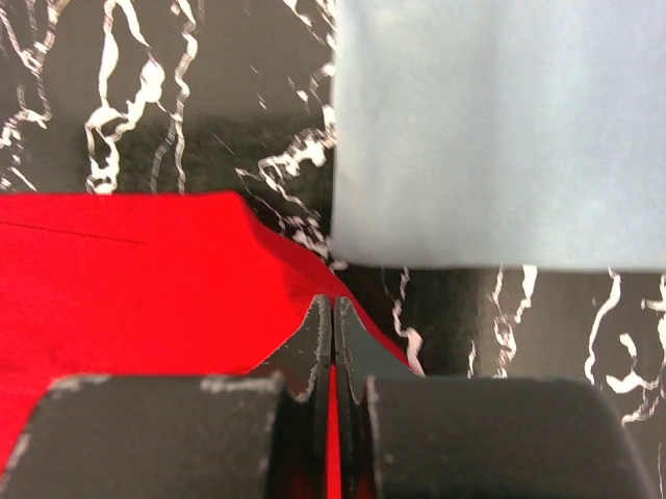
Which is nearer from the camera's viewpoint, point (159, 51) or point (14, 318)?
point (159, 51)

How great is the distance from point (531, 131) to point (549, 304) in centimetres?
9.1

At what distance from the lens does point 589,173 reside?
0.172m

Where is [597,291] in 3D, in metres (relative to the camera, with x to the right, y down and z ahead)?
(0.134, 0.019, 0.207)

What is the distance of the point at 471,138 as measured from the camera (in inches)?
7.06

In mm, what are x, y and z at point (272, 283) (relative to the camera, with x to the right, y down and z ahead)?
(-35, 16, 220)

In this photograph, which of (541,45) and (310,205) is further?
(310,205)

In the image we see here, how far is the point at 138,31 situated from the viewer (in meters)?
0.220

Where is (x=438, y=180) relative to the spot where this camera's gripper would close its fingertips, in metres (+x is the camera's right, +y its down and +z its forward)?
(0.048, -0.053, 0.035)

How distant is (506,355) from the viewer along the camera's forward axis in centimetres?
21.5

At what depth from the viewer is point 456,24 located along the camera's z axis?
0.175 meters

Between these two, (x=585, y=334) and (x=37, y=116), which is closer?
(x=585, y=334)

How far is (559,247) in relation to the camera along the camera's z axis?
0.179 m

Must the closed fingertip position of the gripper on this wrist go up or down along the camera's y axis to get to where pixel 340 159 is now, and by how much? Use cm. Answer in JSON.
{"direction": "up", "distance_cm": 6.4}

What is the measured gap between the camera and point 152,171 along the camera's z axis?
226 mm

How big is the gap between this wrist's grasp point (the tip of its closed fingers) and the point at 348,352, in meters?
0.055

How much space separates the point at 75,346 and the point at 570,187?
0.906 ft

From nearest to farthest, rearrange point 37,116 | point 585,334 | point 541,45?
point 541,45, point 585,334, point 37,116

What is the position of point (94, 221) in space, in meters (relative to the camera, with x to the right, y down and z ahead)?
(-0.138, -0.018, 0.229)

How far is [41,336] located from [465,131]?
26.2cm

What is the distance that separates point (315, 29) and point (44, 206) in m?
0.182

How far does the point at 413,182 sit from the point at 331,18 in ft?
0.325

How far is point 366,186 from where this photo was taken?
7.54 inches

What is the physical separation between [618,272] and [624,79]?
94 millimetres

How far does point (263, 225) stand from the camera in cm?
22.2

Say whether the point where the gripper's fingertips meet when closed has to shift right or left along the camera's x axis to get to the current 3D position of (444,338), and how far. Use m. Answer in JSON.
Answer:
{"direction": "right", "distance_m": 0.059}

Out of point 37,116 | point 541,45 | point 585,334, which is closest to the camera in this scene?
point 541,45
